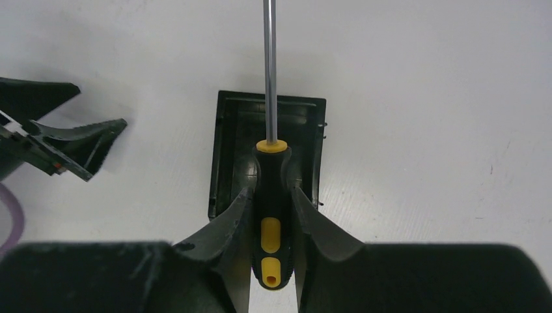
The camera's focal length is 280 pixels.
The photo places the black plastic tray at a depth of 38 cm.
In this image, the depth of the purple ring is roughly 39 cm.
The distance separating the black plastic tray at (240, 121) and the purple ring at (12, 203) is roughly 34 cm.
